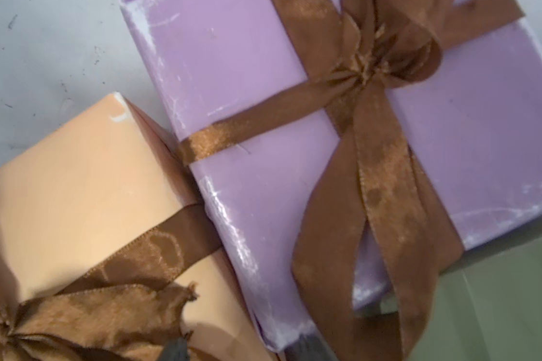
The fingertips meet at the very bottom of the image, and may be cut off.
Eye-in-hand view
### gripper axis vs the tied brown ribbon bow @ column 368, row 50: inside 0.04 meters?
Nope.

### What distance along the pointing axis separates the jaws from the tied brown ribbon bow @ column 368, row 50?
0.054 meters.

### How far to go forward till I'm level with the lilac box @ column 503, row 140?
0.043 meters.

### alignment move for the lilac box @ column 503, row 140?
0.090 meters right and 0.047 meters up.

